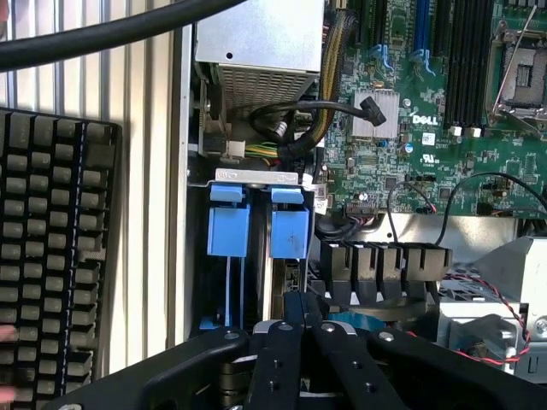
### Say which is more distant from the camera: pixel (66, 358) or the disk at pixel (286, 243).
Pixel (66, 358).

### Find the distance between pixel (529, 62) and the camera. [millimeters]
Approx. 336 mm.

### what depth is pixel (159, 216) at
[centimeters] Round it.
Approx. 33 cm.

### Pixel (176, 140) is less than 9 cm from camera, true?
No.

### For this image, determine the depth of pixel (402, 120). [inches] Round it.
Approx. 13 in.

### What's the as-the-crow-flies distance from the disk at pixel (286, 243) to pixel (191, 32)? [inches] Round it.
Approx. 5 in.

